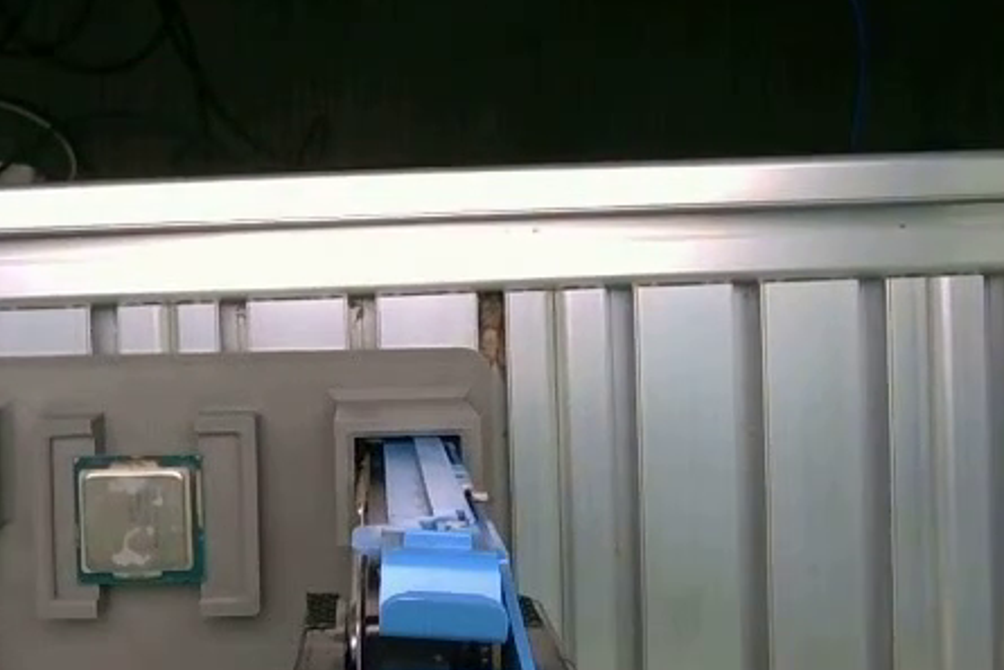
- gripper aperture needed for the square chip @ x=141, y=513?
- Measured across, the square chip @ x=141, y=513 comes to 3.5 centimetres.
